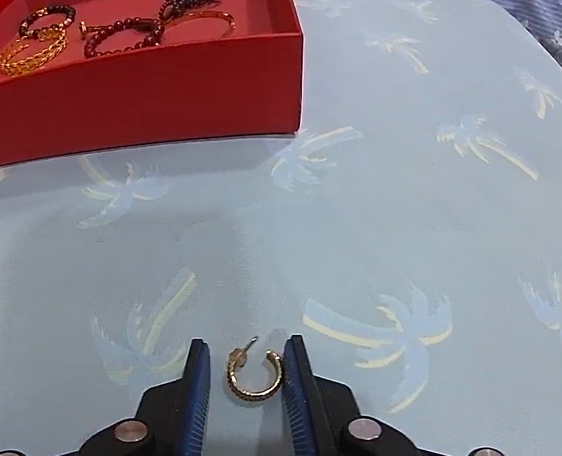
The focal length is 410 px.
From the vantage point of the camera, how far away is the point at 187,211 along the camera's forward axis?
16.2 cm

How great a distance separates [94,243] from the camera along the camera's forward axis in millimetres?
153

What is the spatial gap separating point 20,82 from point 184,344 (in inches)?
5.11

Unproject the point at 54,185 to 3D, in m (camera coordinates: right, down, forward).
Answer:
(-0.106, -0.021, 0.172)

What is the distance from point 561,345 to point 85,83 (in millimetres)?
216

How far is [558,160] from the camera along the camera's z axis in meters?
0.186

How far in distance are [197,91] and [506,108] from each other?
0.175 metres

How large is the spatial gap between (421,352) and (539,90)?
21.2 cm

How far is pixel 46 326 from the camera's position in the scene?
131mm

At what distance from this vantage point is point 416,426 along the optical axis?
4.42 inches

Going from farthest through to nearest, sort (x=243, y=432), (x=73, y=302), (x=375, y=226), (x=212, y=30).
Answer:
1. (x=212, y=30)
2. (x=375, y=226)
3. (x=73, y=302)
4. (x=243, y=432)

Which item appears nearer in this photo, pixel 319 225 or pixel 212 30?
pixel 319 225

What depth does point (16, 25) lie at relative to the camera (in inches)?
11.54

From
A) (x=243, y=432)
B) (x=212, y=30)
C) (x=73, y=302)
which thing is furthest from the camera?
(x=212, y=30)

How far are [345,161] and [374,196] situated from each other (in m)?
0.022

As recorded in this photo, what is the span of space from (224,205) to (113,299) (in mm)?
57

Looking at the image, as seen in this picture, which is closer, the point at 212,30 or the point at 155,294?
the point at 155,294

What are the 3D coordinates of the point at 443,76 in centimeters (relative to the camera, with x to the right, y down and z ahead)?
(10.0, -9.3, 22.7)

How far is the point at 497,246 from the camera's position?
152 mm

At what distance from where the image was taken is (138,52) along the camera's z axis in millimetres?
144

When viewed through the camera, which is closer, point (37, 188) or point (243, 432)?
point (243, 432)

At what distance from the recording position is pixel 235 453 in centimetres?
10.8

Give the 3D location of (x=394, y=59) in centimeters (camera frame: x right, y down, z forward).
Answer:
(7.1, -10.5, 23.5)
